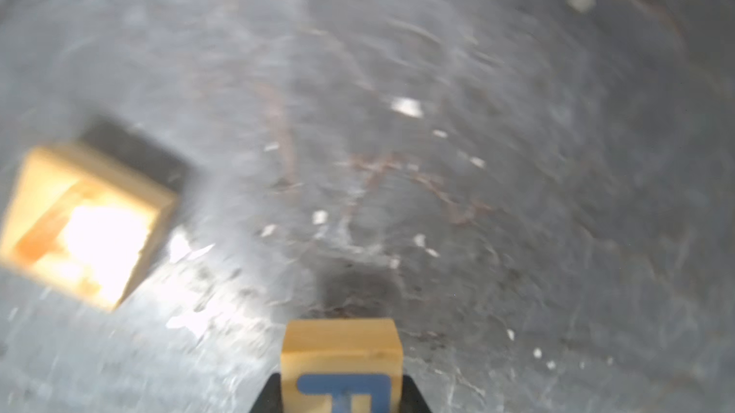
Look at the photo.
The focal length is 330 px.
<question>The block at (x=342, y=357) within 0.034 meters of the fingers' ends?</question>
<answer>Yes</answer>
